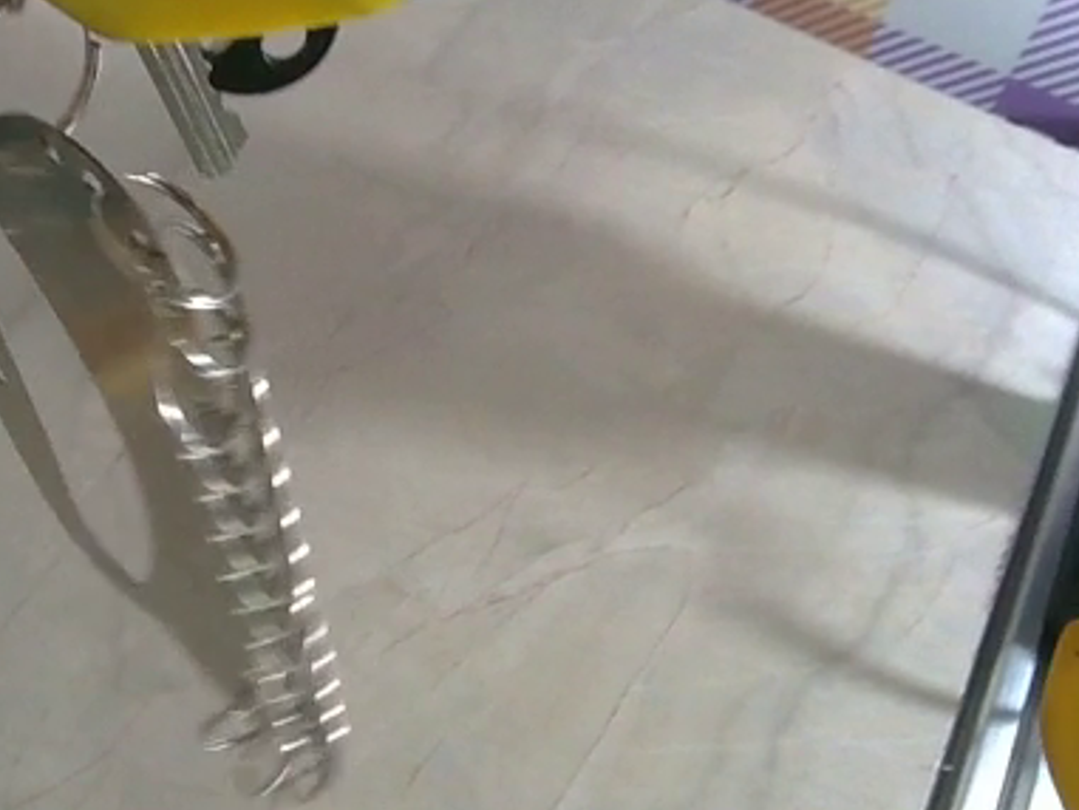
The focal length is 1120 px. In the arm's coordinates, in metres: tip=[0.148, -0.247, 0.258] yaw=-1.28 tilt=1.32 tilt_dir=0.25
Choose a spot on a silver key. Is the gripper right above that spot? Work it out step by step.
Silver key: at (193, 106)
Spot straight below the gripper: below the picture
Offset right in the picture ≈ -0.038 m
Offset up in the picture ≈ 0.077 m
Picture right, in the arm's axes = (cos(yaw), sin(yaw)) = (cos(-1.28), sin(-1.28)) = (0.287, -0.958)
Picture up, in the arm's axes = (-sin(yaw), cos(yaw)) = (0.958, 0.287)
Move = offset right × picture right + offset up × picture up = -0.038 × (0.287, -0.958) + 0.077 × (0.958, 0.287) = (0.063, 0.059) m
New position = tip + move = (0.148, -0.247) + (0.063, 0.059) = (0.211, -0.188) m
Length of the move = √(0.063² + 0.059²) = 0.086 m
Lined up (within 0.02 m)? 0.086 ≥ 0.02, so no
